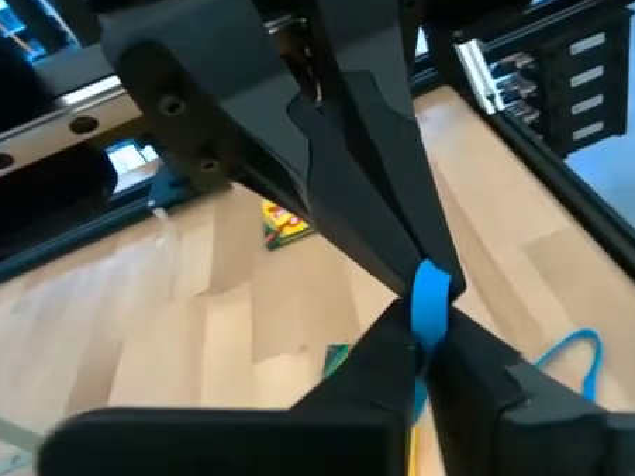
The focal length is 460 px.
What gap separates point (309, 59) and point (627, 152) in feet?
5.483

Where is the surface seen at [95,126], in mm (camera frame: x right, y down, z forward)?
(-54, -28, 119)

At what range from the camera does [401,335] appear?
0.268 ft

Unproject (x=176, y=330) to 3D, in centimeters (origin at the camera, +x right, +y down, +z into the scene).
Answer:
(-13.2, 8.8, 45.2)

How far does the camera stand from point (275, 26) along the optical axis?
0.117 meters

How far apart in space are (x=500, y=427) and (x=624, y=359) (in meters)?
0.261

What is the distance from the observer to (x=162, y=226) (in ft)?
1.999

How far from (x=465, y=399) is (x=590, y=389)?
9.26 inches

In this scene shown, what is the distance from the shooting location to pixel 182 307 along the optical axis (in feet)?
1.553

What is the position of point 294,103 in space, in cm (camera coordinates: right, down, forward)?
(-0.5, -2.9, 9.9)

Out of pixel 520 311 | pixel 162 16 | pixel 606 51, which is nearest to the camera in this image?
pixel 162 16

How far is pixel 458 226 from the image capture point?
1.280 ft

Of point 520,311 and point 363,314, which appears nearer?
point 520,311

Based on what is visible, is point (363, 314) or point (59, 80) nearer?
point (59, 80)

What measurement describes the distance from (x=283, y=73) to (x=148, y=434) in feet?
0.264

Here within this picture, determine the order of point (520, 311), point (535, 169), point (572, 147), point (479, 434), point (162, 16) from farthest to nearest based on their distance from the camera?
1. point (572, 147)
2. point (535, 169)
3. point (520, 311)
4. point (162, 16)
5. point (479, 434)

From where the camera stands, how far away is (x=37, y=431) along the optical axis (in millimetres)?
434

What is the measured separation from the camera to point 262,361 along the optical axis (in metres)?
0.378

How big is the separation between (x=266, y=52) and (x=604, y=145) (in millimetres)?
1732

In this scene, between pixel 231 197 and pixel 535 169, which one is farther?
pixel 231 197

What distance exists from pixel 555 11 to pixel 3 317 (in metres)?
0.790

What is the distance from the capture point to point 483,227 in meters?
0.377

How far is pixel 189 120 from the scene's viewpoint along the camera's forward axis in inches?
4.40
